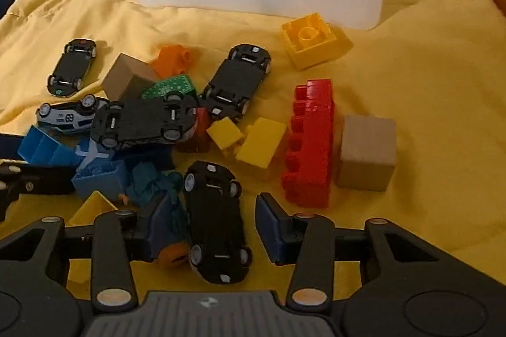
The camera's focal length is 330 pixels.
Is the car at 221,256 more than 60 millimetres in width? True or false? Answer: false
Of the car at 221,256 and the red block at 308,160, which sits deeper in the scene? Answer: the red block
